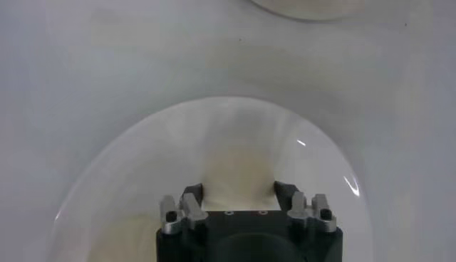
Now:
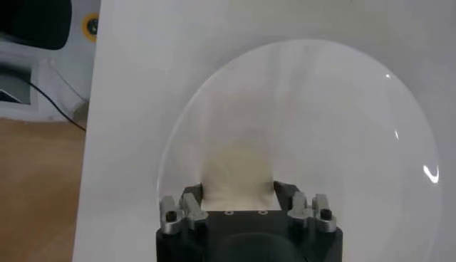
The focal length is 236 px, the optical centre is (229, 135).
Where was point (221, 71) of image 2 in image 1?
[126, 134]
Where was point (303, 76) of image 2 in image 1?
[225, 134]
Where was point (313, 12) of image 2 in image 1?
[241, 62]
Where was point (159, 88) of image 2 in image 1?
[61, 147]
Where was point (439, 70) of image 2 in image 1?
[373, 121]
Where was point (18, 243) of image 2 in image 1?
out of view
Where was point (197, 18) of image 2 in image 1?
[108, 69]
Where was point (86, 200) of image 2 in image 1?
out of view
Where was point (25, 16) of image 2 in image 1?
out of view
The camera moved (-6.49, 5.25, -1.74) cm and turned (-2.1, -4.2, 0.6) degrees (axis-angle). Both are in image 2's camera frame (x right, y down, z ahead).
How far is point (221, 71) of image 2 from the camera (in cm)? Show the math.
Same point in image 1: (126, 134)
Lens distortion: small
With the camera's turn undone = (126, 134) rotated by (2.1, 4.2, -0.6) degrees = (146, 126)
Parallax in x = 146 − 221 = -75 px
Pixels from centre = 146 − 229 = -83 px
Depth = (focal length × move right − pixels from centre × move ahead) ÷ parallax = (236 × (-6.49) − (-83) × (-1.74)) ÷ (-75) = (-1531.64 − 144.42) ÷ (-75) = -1676.06 ÷ (-75) = 22.3 cm
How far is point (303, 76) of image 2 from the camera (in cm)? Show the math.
Same point in image 1: (225, 134)
Lens distortion: small
With the camera's turn undone = (225, 134) rotated by (2.1, 4.2, -0.6) degrees = (242, 125)
Parallax in x = 242 − 303 = -61 px
Pixels from centre = 242 − 229 = 13 px
Depth = (focal length × move right − pixels from centre × move ahead) ÷ parallax = (236 × (-6.49) − 13 × (-1.74)) ÷ (-61) = (-1531.64 − (-22.62)) ÷ (-61) = -1509.02 ÷ (-61) = 24.7 cm
